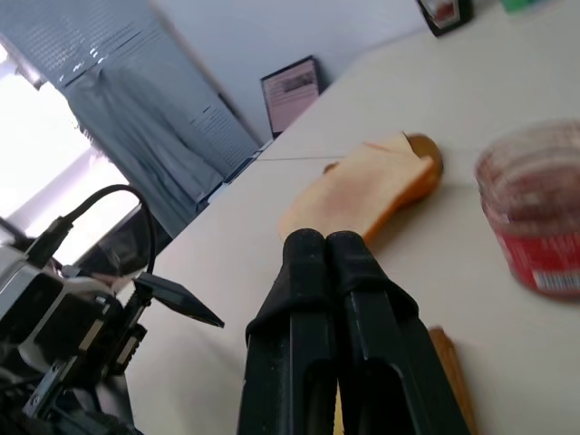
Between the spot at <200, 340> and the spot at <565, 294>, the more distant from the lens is the spot at <200, 340>.
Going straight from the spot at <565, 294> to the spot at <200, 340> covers 322 mm.
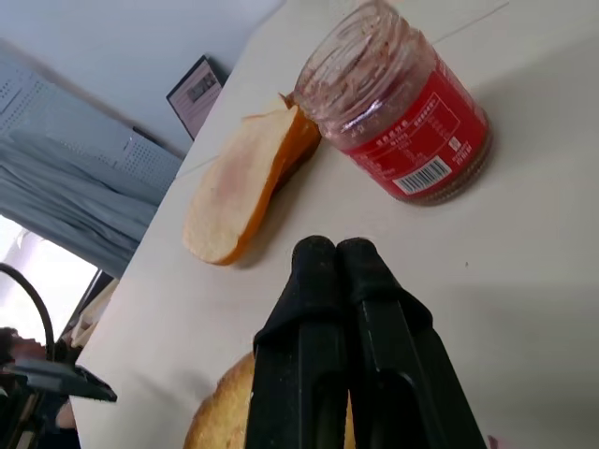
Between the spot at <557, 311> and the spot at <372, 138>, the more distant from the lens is the spot at <372, 138>.
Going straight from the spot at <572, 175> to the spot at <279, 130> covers 200 mm.
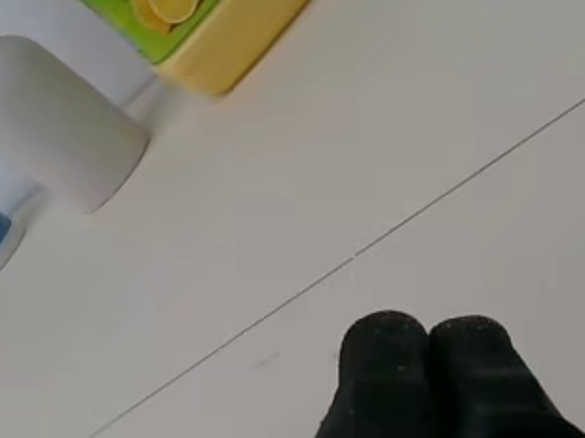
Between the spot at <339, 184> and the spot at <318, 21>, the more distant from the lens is the spot at <318, 21>.
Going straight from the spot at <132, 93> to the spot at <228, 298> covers 390 mm.
